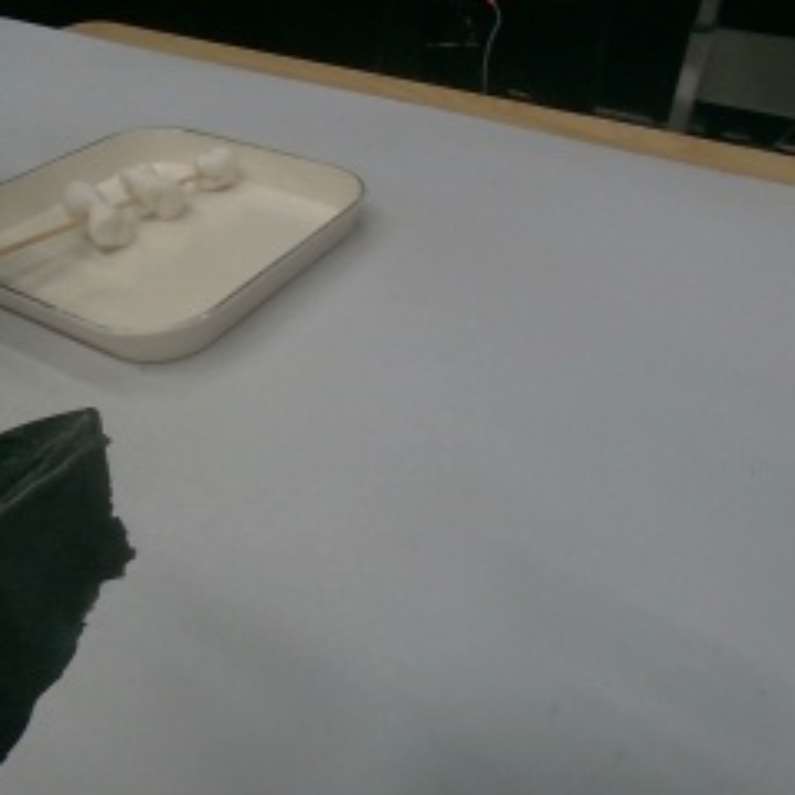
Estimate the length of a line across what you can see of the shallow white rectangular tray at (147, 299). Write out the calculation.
Physical span ≈ 15.6 cm
Edge pixels: (8, 307), (330, 166)
Span in the image = √((330 − 8)² + (307 − 166)²) = 352 px
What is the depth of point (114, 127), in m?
0.428
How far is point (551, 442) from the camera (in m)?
0.229
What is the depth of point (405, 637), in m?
0.178
